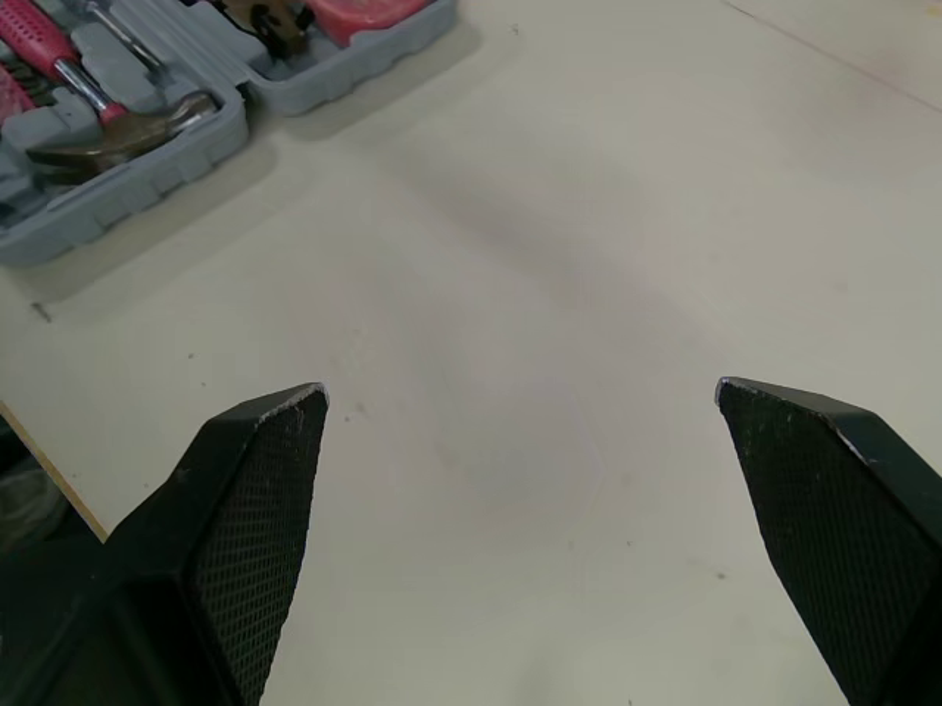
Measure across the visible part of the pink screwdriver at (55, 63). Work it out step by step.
Actual size: about 1.9 cm
Opposite edges: (46, 74), (73, 46)
Size in the image = sqrt((73 - 46)^2 + (74 - 46)^2) = 39 px
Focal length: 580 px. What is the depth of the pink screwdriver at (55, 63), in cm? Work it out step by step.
Distance = focal length * actual size / size in the image = 580 * 1.9 / 39 = 28.3 cm
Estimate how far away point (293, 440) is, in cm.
8.7
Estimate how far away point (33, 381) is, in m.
0.208
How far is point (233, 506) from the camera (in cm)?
6.5
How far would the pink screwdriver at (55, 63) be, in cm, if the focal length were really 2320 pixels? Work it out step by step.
Distance = focal length * actual size / size in the image = 2320 * 1.9 / 39 = 113.0 cm
